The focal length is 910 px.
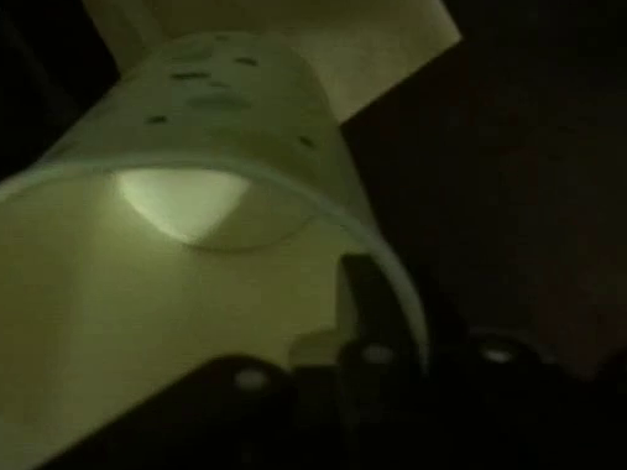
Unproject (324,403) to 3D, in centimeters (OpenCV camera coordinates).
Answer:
(0.1, 2.3, 12.5)

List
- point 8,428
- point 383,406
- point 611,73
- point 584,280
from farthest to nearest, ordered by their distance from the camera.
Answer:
1. point 584,280
2. point 611,73
3. point 8,428
4. point 383,406

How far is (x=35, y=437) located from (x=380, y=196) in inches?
6.53

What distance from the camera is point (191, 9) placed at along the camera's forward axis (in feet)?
0.998

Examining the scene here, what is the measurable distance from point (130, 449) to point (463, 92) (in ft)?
0.674

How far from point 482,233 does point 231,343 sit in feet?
0.410

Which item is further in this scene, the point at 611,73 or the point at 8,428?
the point at 611,73

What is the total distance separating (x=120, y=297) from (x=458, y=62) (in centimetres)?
13.5

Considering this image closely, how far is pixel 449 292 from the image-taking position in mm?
314

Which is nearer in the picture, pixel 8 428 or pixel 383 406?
pixel 383 406

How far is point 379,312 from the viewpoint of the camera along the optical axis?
14.6 cm

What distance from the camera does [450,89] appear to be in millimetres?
286

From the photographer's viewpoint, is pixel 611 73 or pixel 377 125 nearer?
pixel 611 73

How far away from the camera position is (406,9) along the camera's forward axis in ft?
0.917

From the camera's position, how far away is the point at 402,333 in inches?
5.52

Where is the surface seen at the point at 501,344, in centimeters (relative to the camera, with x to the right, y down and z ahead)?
(2.7, 1.6, 13.4)

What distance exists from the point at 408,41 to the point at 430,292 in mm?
147

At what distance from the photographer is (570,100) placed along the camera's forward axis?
0.275 m

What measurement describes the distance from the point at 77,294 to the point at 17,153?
155 millimetres

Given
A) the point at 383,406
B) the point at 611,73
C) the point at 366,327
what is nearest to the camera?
the point at 383,406

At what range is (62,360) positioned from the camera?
0.605 feet

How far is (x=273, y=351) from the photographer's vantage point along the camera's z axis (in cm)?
19.9

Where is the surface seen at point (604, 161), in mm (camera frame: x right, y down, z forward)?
(85, -22, 278)
